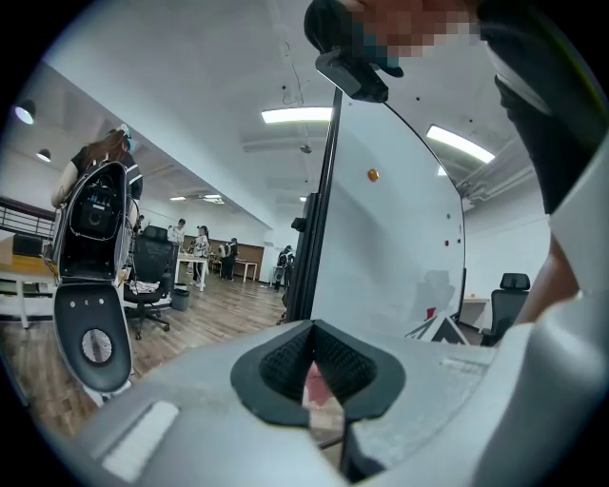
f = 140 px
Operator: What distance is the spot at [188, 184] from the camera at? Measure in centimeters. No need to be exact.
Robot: 384 centimeters
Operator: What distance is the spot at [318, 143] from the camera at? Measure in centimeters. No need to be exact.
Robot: 253 centimeters
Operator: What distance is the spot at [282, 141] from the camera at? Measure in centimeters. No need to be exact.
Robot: 253 centimeters
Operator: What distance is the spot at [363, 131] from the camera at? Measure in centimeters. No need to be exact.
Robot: 32 centimeters
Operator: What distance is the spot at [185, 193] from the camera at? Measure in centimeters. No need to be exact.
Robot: 415 centimeters
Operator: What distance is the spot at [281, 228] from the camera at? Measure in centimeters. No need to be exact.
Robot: 469 centimeters
